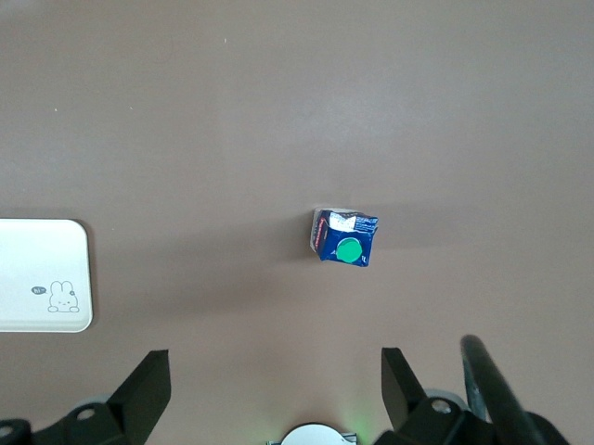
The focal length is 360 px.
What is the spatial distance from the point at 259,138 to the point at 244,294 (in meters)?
0.29

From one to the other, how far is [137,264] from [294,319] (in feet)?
1.03

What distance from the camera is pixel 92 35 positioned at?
24.06 inches

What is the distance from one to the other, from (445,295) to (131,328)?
2.004 feet

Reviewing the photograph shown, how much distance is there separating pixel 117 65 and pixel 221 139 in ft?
0.72

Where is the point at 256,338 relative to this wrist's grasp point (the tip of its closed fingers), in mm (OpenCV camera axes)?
(-73, 165, 536)

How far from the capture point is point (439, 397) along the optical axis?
107 millimetres

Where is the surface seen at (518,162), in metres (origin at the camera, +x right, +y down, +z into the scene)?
(0.397, -0.111, 0.646)

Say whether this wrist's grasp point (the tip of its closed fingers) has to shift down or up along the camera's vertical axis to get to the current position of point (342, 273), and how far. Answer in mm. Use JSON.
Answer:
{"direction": "down", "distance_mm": 35}

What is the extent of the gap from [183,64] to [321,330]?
54.8 cm

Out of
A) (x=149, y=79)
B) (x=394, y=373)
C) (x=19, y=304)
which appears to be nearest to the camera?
(x=394, y=373)

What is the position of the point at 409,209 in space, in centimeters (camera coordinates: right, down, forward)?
(20.3, -2.6, 66.0)

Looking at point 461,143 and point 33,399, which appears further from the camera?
point 33,399

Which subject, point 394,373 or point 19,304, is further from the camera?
point 19,304

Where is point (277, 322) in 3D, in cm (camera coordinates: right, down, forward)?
(-4.1, 19.0, 69.5)

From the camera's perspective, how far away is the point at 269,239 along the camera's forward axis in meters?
0.67

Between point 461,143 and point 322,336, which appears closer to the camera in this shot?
point 461,143

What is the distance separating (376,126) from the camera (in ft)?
2.08

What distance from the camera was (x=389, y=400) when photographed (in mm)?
131

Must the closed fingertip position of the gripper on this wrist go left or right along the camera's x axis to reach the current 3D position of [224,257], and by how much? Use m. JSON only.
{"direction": "left", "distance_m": 0.130}

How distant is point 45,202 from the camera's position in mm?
655

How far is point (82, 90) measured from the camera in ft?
2.05

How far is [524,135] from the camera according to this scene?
63.8 centimetres

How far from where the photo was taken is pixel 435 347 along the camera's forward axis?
27.73 inches

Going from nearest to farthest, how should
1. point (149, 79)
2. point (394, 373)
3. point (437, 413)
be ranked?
1. point (437, 413)
2. point (394, 373)
3. point (149, 79)

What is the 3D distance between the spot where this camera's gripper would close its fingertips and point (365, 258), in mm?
332

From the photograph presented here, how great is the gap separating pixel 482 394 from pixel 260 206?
0.53 meters
